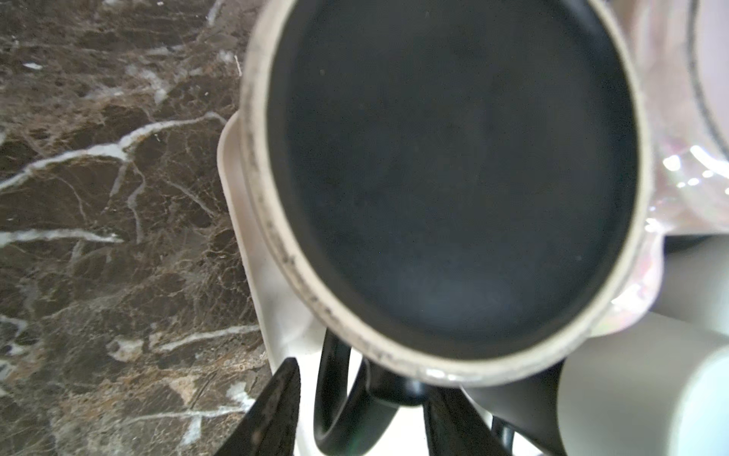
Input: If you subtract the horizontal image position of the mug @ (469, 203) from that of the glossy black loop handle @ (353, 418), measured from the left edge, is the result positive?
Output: no
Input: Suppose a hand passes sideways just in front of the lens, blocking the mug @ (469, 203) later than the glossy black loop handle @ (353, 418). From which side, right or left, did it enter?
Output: left
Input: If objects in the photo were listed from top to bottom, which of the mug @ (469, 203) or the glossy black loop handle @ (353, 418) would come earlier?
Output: the mug
